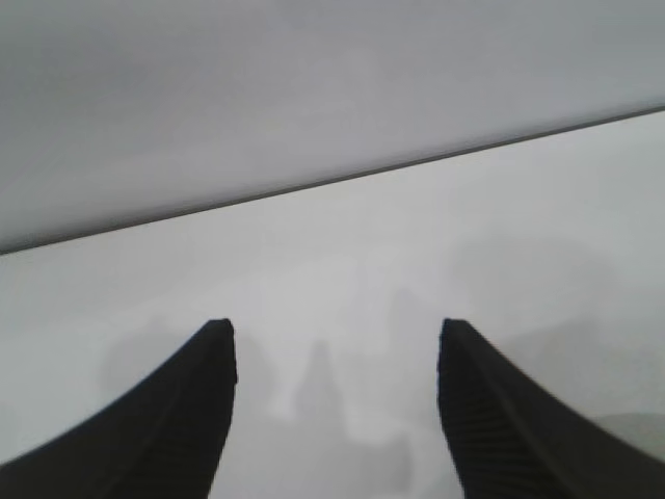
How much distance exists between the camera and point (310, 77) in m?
0.240

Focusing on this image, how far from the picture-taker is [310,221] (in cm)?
31.7

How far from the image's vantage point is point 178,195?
306mm

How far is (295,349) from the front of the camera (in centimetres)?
29.1

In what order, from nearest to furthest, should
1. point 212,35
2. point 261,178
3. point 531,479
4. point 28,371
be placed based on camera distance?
point 531,479
point 212,35
point 28,371
point 261,178

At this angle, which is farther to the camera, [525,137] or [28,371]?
[525,137]

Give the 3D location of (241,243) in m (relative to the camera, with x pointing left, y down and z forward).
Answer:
(0.056, 0.005, 0.307)

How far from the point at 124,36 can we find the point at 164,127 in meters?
0.060

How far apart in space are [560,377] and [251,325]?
0.175 metres

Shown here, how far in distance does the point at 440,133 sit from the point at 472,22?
98 millimetres

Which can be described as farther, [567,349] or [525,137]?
[525,137]

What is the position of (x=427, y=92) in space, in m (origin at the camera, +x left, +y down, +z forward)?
(-0.046, -0.075, 0.279)

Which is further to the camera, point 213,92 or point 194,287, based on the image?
point 194,287

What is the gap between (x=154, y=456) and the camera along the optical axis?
2.80 inches

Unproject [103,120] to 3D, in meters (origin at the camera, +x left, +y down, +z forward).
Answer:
(0.099, -0.049, 0.228)

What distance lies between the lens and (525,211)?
0.338 metres

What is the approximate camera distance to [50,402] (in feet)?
0.874

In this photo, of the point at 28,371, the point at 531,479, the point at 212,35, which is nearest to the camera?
the point at 531,479

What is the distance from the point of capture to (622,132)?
0.369m

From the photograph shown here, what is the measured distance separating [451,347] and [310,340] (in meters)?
0.188

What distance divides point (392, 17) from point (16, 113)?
0.152 m

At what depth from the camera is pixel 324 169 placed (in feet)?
1.078

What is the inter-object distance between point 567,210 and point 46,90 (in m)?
0.293
